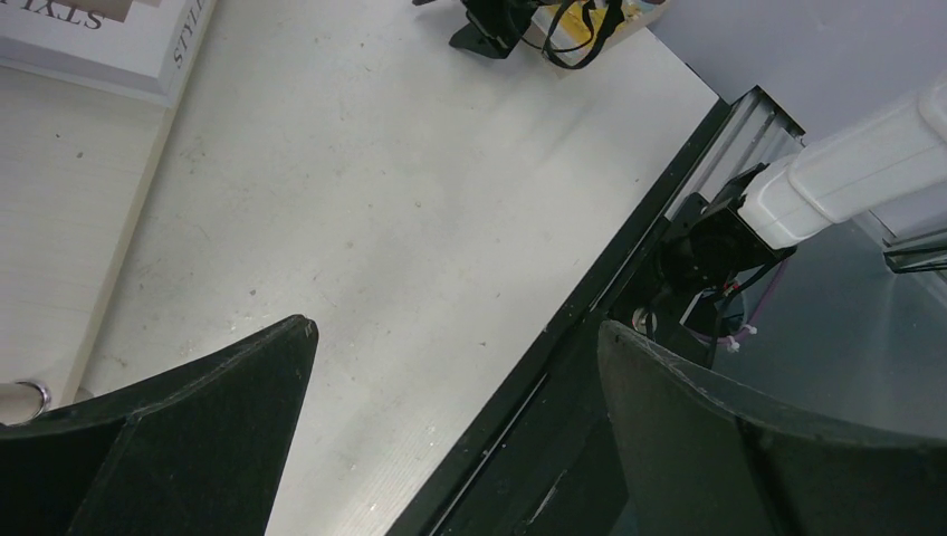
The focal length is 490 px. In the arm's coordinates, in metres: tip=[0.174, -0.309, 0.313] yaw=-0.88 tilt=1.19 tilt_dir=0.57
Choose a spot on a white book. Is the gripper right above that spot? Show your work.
White book: pixel (130, 56)
Spot straight below the gripper: (367, 385)
Gap right in the image ≈ -0.190 m
Gap up in the image ≈ 0.213 m
Image right, in the arm's axes = (cos(yaw), sin(yaw)) = (cos(-0.88), sin(-0.88)) = (0.637, -0.771)
Image up, in the arm's axes = (-sin(yaw), cos(yaw)) = (0.771, 0.637)
Move = gap right × image right + gap up × image up = -0.190 × (0.637, -0.771) + 0.213 × (0.771, 0.637) = (0.043, 0.282) m
New position = tip + move = (0.174, -0.309) + (0.043, 0.282) = (0.217, -0.027) m
Length of the move = √(0.043² + 0.282²) = 0.285 m
Lined up (within 0.02 m)? 0.285 ≥ 0.02, so no
